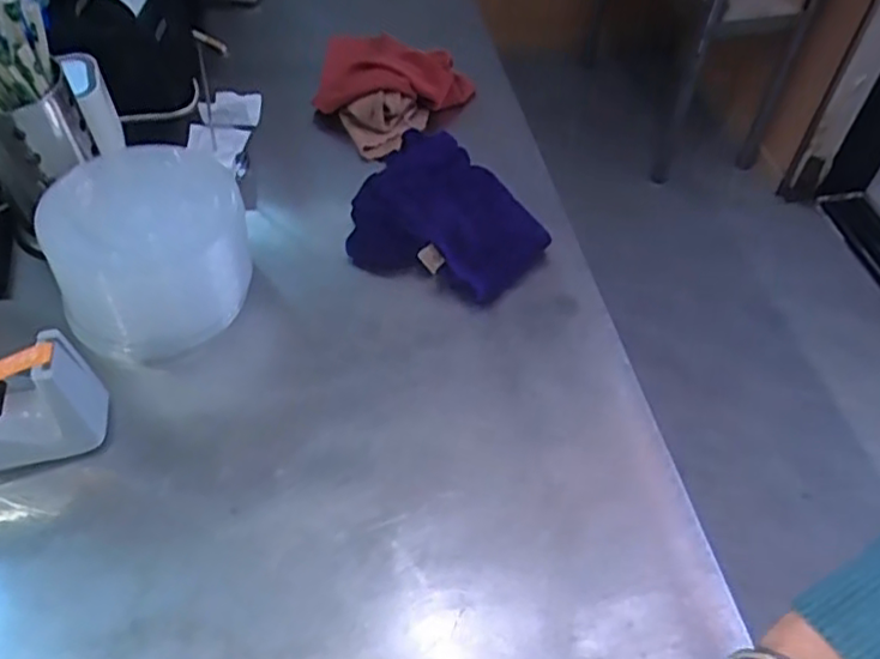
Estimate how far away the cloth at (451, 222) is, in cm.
74.7
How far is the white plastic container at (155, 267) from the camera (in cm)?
65.9
